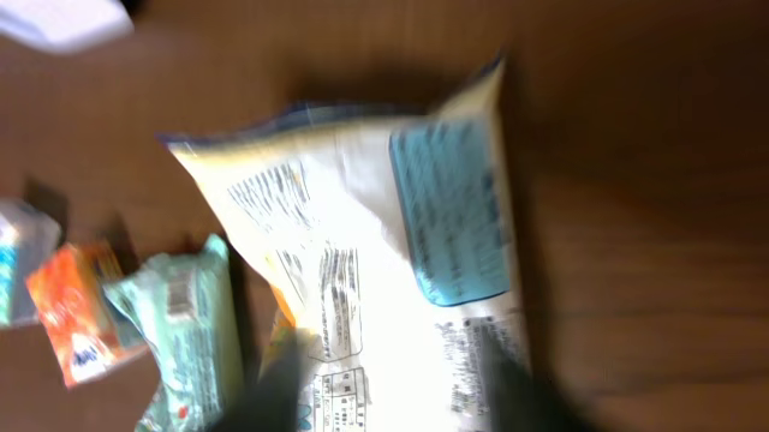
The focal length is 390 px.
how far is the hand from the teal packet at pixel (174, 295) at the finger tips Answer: 5.7 inches
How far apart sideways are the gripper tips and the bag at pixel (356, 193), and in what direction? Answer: 0.3 inches left
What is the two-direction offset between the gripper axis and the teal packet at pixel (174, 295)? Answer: 4.1 inches left, 1.9 inches down
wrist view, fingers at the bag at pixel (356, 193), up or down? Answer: up
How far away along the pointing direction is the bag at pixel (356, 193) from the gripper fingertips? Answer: 1.8 inches
